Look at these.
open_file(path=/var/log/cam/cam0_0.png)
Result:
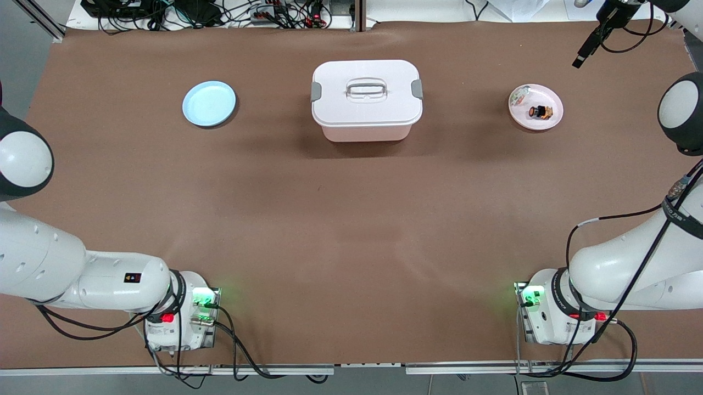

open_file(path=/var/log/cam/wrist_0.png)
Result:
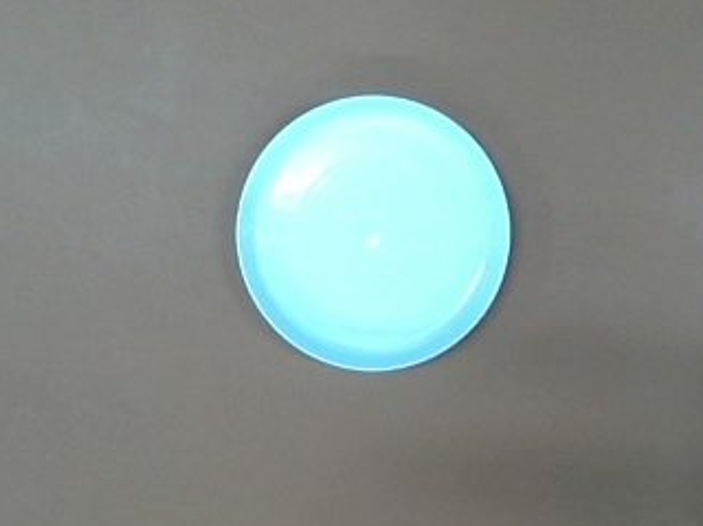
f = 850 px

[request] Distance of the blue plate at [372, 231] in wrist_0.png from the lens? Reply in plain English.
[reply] The range from the camera to the blue plate at [372, 231] in wrist_0.png is 596 mm.
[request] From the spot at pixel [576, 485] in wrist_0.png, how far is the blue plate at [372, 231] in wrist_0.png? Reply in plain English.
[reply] In the real scene, the spot at pixel [576, 485] in wrist_0.png and the blue plate at [372, 231] in wrist_0.png are separated by 236 mm, point to point.
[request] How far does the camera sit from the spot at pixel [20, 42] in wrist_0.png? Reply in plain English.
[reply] The camera is separated from the spot at pixel [20, 42] in wrist_0.png by 608 mm.
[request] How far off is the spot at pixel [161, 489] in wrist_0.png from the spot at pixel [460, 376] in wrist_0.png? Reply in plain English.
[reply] Between the spot at pixel [460, 376] in wrist_0.png and the spot at pixel [161, 489] in wrist_0.png, the distance is 233 mm.
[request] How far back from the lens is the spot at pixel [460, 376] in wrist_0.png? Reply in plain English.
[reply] In camera coordinates, the spot at pixel [460, 376] in wrist_0.png has a depth of 602 mm.
